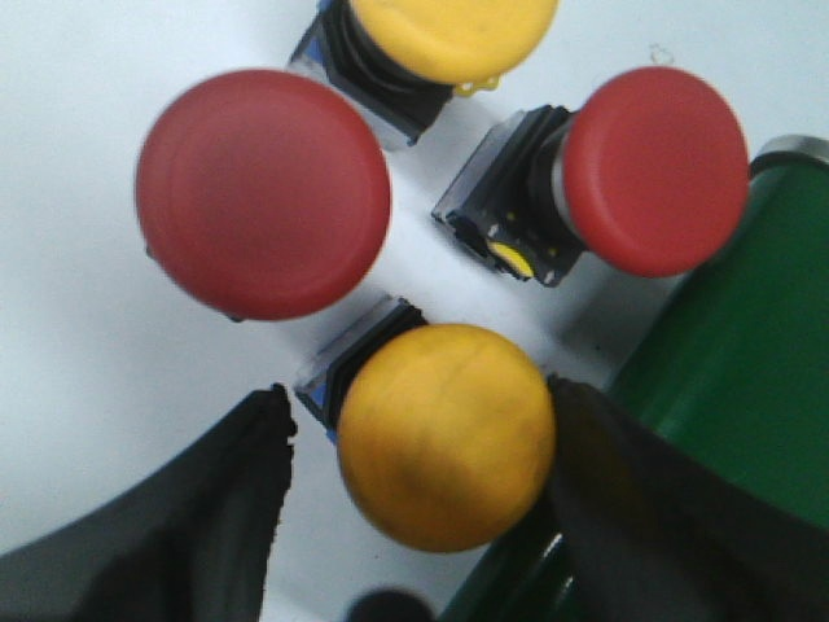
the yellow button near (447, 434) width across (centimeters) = 3.8
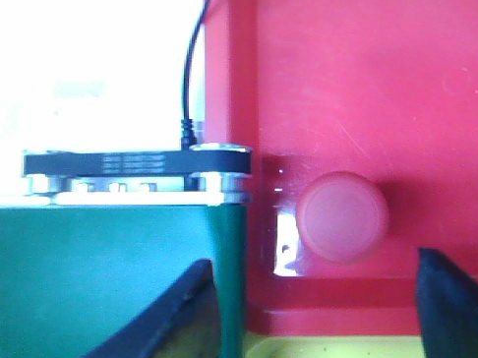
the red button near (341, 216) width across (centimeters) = 3.6
